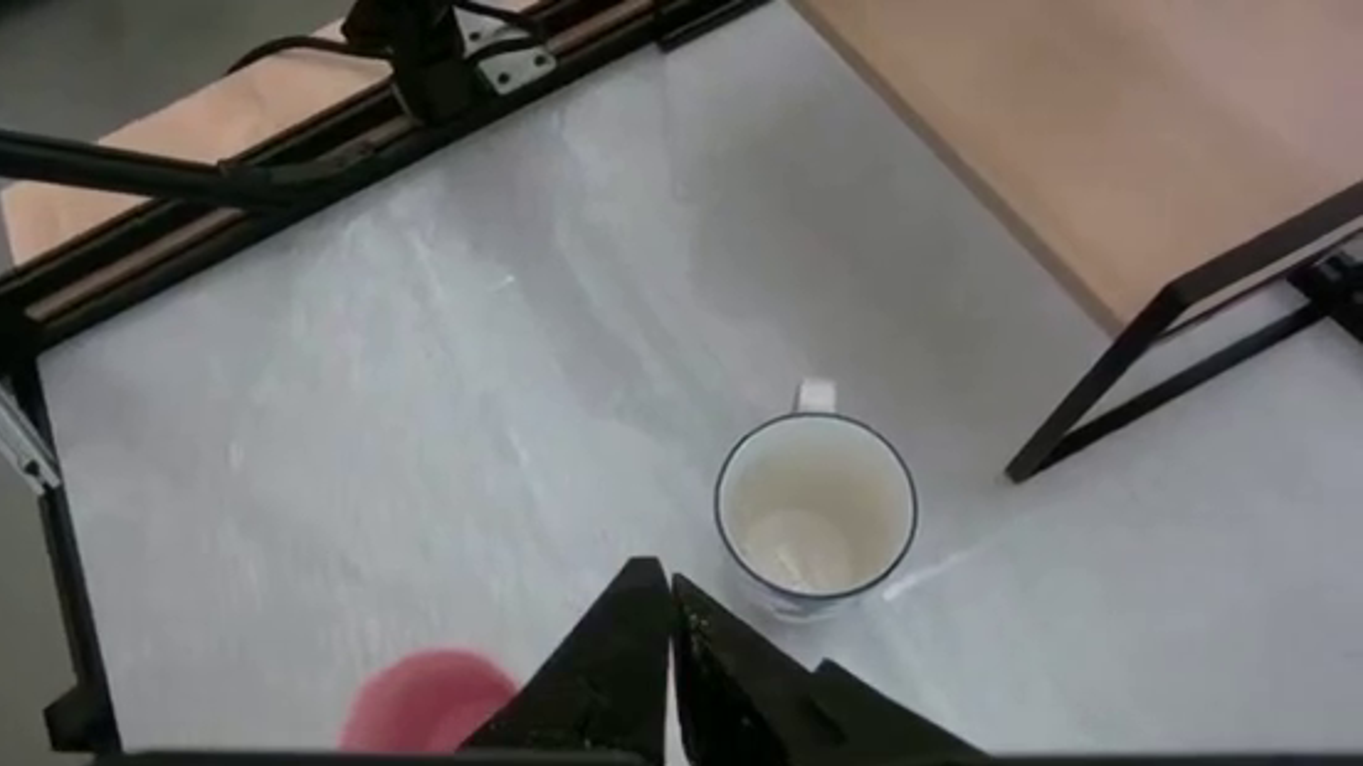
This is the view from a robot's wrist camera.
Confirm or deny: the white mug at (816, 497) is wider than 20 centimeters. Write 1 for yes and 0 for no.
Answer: 0
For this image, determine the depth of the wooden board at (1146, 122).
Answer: ~33.9 centimeters.
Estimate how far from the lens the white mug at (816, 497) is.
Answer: ~34.7 centimeters.
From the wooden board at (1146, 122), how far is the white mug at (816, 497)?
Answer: ~21.4 centimeters.
